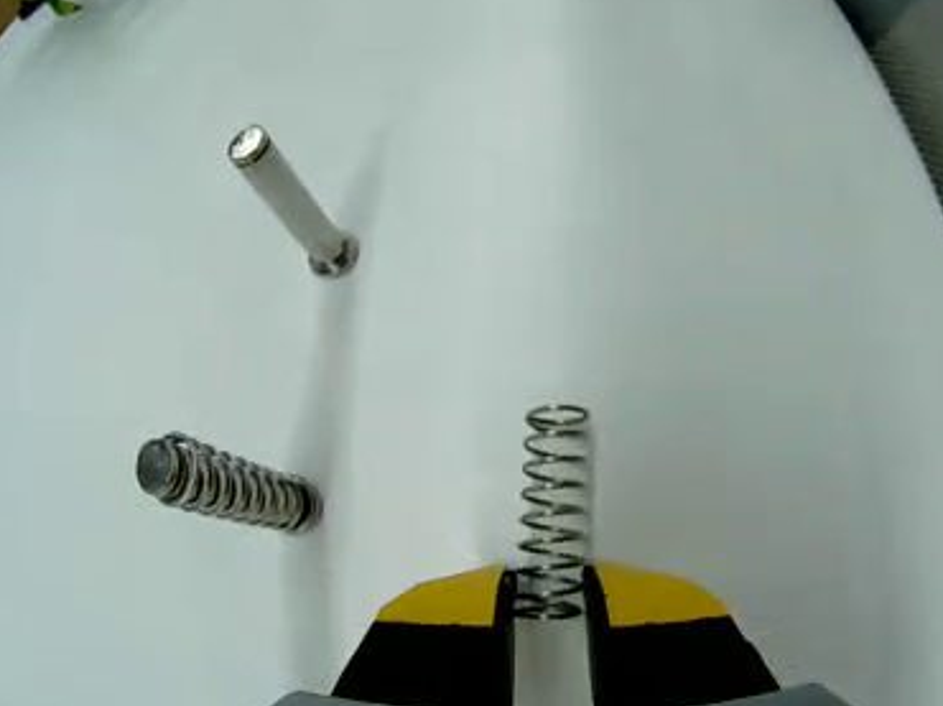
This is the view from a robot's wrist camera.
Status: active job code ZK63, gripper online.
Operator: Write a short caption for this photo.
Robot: Gripper working with metal parts
Operator: need width of the loose spring at (x=554, y=488)
Use millimeters.
Robot: 17
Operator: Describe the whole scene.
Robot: A gripper with yellow and black fingertips reaches in from the bottom edge over a smooth, pale surface, with a metal coil between its fingers. To the left are two metal cylinders, one plain and one wrapped in a coil. The edge of the surface shows at the upper corners.
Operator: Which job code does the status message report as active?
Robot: The active job code is ZK63.
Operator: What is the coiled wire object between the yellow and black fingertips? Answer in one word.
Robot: Spring
